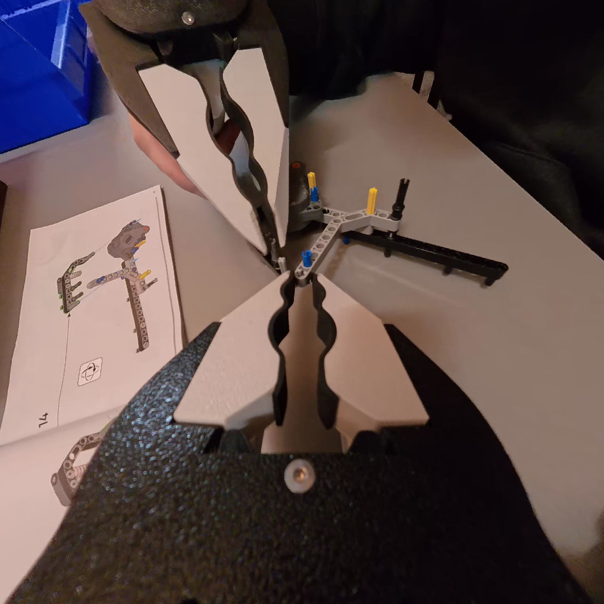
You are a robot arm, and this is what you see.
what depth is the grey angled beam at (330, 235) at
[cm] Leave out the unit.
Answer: 15.4
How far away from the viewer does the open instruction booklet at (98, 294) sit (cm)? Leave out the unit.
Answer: 20.1
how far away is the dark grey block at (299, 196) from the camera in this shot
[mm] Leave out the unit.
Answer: 169
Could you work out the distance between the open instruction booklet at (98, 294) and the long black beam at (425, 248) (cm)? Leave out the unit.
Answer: 24.6
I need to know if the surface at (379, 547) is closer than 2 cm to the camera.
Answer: no
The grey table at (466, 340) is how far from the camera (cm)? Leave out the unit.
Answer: 15.6
